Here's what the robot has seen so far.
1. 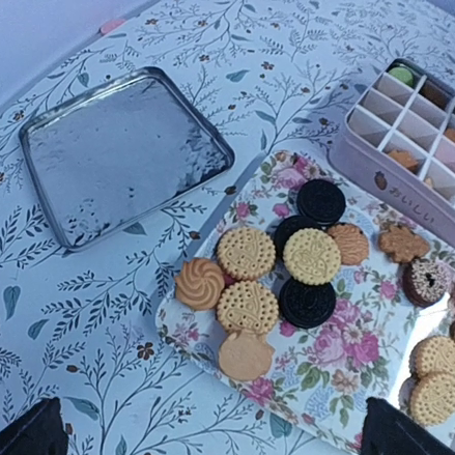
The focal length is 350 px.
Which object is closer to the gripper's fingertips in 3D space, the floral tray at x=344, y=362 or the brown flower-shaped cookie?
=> The floral tray.
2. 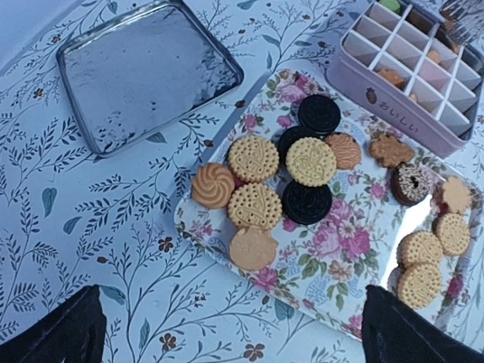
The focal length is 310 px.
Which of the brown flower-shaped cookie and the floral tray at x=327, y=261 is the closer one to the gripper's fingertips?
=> The floral tray.
